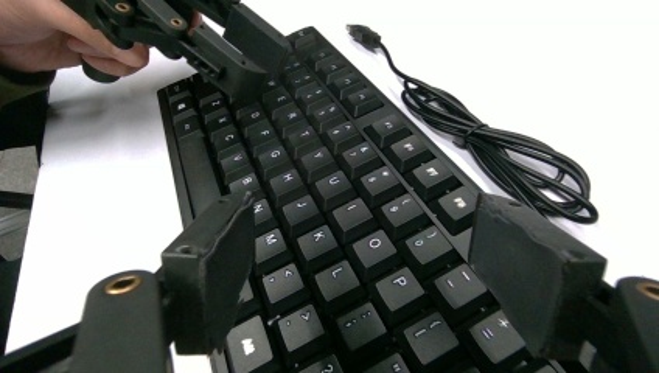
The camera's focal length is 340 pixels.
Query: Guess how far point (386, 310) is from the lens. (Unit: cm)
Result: about 12.1cm
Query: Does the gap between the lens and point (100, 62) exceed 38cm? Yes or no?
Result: no
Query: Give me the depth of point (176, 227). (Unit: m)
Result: about 0.180m
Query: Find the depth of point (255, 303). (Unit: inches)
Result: about 5.2in
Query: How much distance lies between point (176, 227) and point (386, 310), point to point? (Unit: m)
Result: about 0.120m
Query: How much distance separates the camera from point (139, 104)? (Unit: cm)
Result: about 26.3cm
